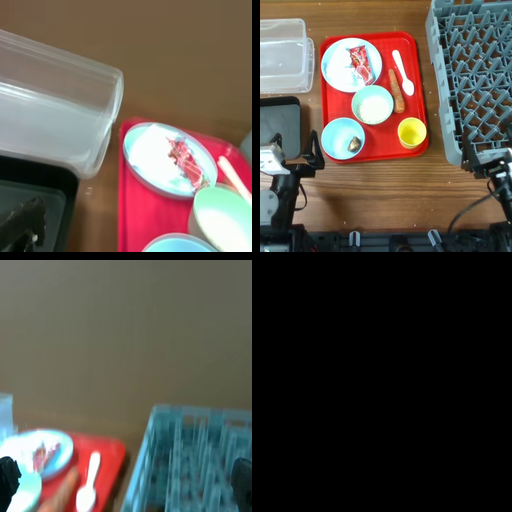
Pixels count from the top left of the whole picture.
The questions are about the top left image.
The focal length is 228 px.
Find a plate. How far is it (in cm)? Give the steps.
Pixel: (151, 150)
Opposite edges: (127, 131), (201, 184)
Span in the image = √((201 − 127)² + (184 − 131)²) = 91 px
Real span ≈ 16.7 cm
Depth = focal length × real span ÷ span in the image = 228 × 16.7 ÷ 91 = 41.8 cm
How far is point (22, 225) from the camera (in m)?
0.078
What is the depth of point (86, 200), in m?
0.303
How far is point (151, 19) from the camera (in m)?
0.526
